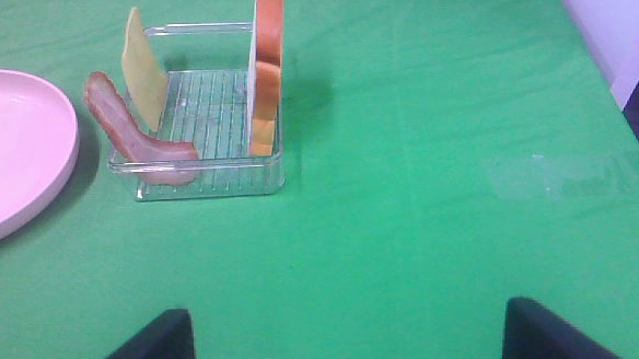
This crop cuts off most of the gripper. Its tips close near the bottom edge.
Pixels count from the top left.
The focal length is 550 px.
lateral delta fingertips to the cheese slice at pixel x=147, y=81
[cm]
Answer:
left 17.1 centimeters
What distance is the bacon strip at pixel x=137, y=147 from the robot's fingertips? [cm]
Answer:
37.9 centimeters
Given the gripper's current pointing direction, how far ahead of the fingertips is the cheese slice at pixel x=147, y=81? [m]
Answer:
0.412 meters
